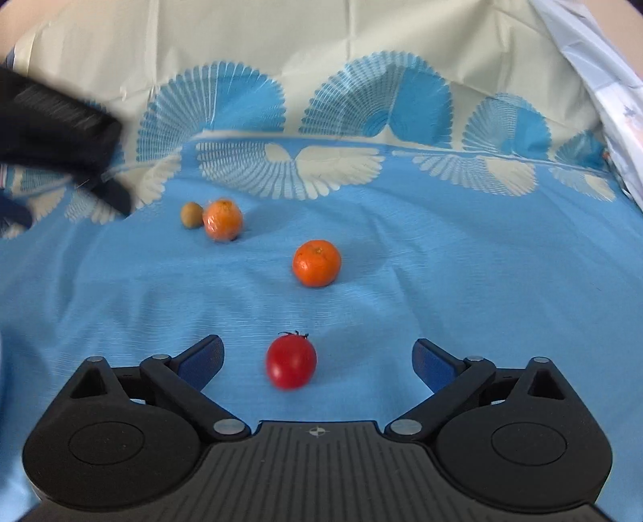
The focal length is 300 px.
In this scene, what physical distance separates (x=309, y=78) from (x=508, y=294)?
1.245ft

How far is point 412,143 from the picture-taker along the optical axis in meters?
0.45

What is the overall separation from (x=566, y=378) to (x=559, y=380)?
0.14m

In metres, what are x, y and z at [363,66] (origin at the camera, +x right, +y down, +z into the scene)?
(0.065, -0.296, 0.363)

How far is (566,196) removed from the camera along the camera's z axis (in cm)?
36.2

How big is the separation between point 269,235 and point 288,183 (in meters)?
0.11

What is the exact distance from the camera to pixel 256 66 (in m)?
0.39

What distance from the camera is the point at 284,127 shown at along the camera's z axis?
15.42 inches

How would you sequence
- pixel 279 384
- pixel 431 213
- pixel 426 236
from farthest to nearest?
pixel 431 213, pixel 426 236, pixel 279 384

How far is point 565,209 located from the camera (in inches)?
13.15

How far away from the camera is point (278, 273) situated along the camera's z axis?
0.798 ft

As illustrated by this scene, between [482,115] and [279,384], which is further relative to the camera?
[482,115]

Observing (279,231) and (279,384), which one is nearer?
(279,384)

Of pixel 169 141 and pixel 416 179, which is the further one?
pixel 169 141

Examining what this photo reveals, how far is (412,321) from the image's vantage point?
199 millimetres

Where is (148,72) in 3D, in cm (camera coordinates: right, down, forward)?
(-27.6, -32.0, 35.4)

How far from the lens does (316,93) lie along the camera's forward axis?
371 millimetres

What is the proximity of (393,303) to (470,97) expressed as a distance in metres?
0.44

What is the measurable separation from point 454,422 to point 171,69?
53.5 cm

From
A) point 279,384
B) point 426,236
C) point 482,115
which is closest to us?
point 279,384

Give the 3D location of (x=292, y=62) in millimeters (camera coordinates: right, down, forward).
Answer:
(-40, -323, 387)

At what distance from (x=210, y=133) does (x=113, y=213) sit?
0.18 m

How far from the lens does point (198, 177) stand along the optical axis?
371 millimetres
